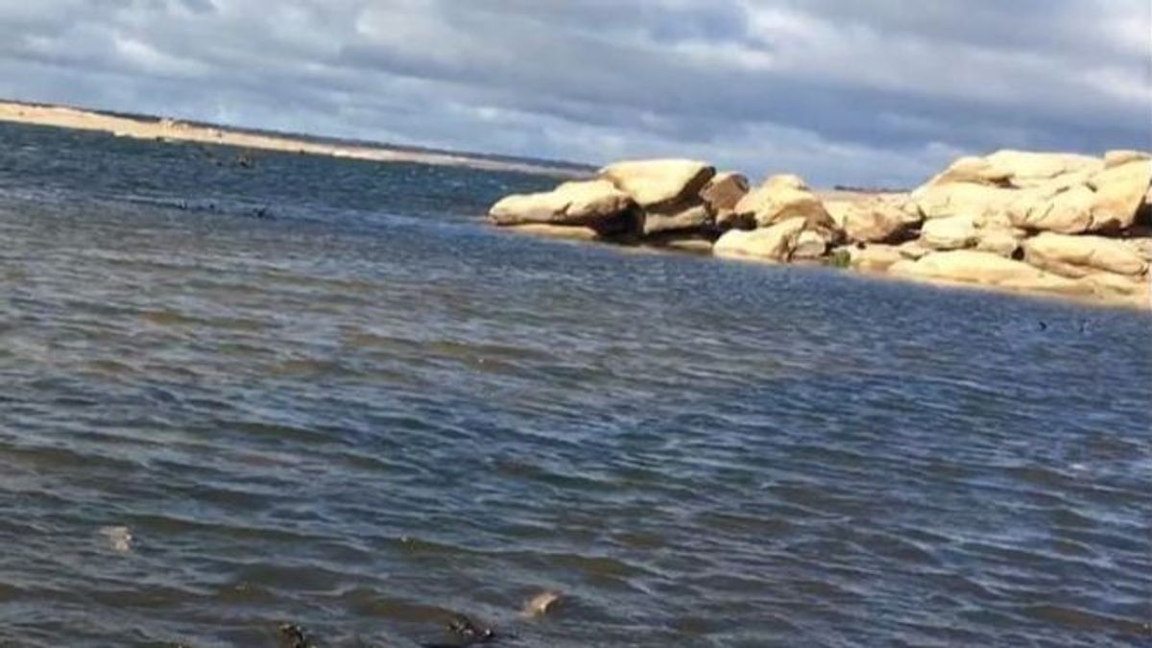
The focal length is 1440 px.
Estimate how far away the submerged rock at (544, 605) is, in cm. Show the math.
Edge pixels: (523, 613), (561, 593)
Real size ≈ 29.0 cm
Size in pixels = √((561 - 523)² + (613 - 593)²) = 43 px
Distance = focal length · real size / size in pixels = 1440 · 29.0 / 43 = 971.2 cm
